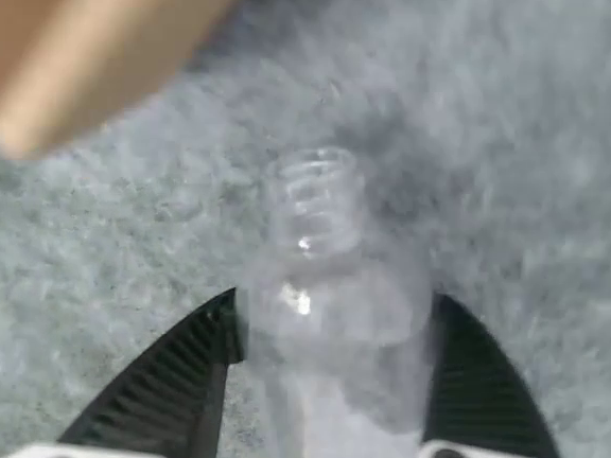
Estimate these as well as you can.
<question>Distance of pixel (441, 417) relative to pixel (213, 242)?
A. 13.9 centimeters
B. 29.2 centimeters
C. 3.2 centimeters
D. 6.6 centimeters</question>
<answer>D. 6.6 centimeters</answer>
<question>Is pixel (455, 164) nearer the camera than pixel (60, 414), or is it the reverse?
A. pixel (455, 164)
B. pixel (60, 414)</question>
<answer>A. pixel (455, 164)</answer>
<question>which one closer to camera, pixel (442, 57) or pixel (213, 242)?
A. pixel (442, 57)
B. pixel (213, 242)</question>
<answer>A. pixel (442, 57)</answer>
